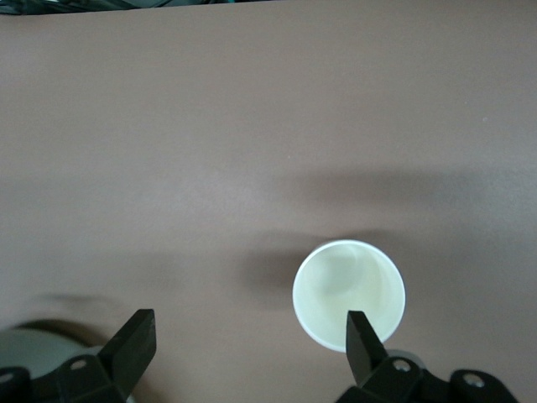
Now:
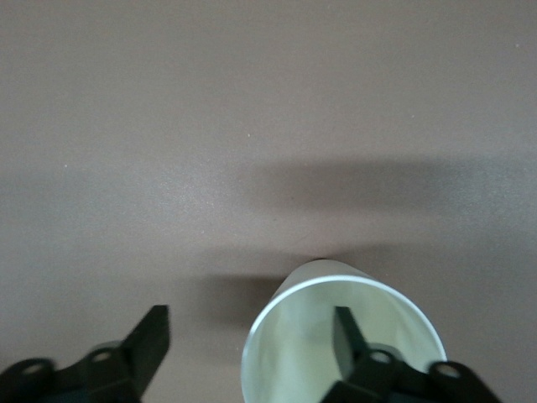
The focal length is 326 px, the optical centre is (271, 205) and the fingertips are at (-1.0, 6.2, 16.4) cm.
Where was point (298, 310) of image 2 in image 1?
[319, 272]
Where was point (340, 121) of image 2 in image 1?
[352, 147]
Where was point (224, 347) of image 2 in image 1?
[271, 297]
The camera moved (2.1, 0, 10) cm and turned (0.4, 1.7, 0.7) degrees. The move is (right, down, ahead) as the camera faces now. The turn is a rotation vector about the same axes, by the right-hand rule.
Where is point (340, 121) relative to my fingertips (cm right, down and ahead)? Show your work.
Same point in image 1: (352, 147)
Lens distortion: small
With the camera's turn undone = (352, 147) rotated by (-0.4, -1.7, -0.7) degrees = (341, 149)
Shift in y = 149 - 121 = 28 px
Pixels from centre = 149 - 205 = -56 px
Depth = (focal length × move down - pixels from centre × move ahead) / shift = (326 × 0 - (-56) × 10) / 28 = (0 - (-560)) / 28 = 560 / 28 = 20.0 cm
Right of the camera = (x - centre x) × depth / focal length = (340 - 271) × 20.0 / 326 = 4.2 cm
Down from the camera = (y - centre y) × depth / focal length = (121 - 205) × 20.0 / 326 = -5.2 cm
From the fingertips = (right, down, depth) - fingertips = (4.2, -5.2, 20.0) - (-1.0, 6.2, 16.4) = (5.2, -11.4, 3.6) cm
Between the fingers? no
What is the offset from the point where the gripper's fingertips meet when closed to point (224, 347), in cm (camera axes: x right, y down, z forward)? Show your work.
Same point in image 1: (271, 297)
Lens distortion: small
With the camera's turn undone = (271, 297) rotated by (-0.4, -1.7, -0.7) degrees = (262, 300)
Shift in y = 300 - 347 = -47 px
Pixels from centre = 300 - 205 = 95 px
Depth = (focal length × move down - pixels from centre × move ahead) / shift = (326 × 0 - 95 × 10) / (-47) = (0 - 950) / (-47) = -950 / (-47) = 20.2 cm
Right of the camera = (x - centre x) × depth / focal length = (224 - 271) × 20.2 / 326 = -2.9 cm
Down from the camera = (y - centre y) × depth / focal length = (347 - 205) × 20.2 / 326 = 8.8 cm
From the fingertips = (right, down, depth) - fingertips = (-2.9, 8.8, 20.2) - (-1.0, 6.2, 16.4) = (-1.9, 2.6, 3.8) cm
Between the fingers? no
